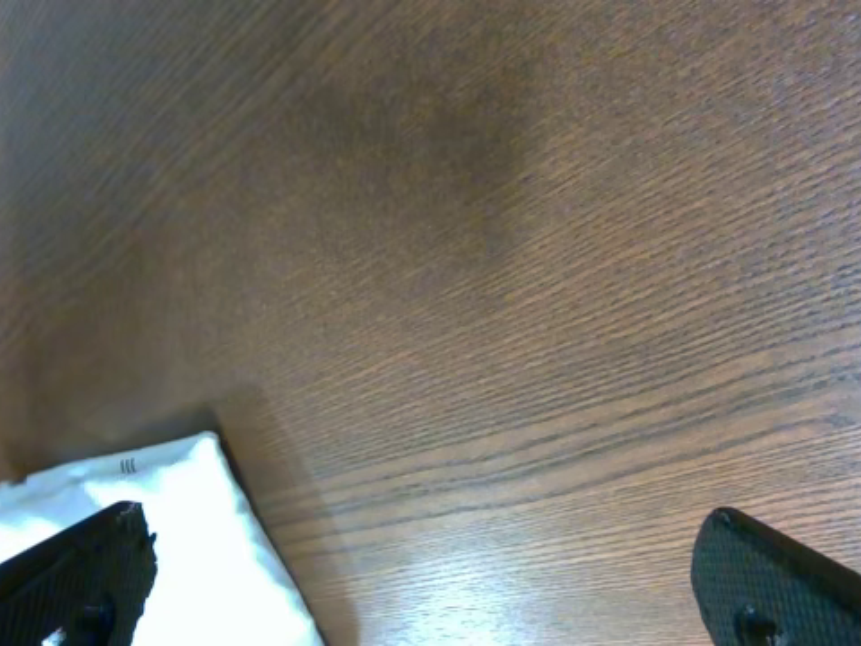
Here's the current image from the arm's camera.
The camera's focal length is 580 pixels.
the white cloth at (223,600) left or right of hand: left
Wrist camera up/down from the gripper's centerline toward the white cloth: down
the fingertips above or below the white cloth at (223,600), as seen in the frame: above
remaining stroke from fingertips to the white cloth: 142mm
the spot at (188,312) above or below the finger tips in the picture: above
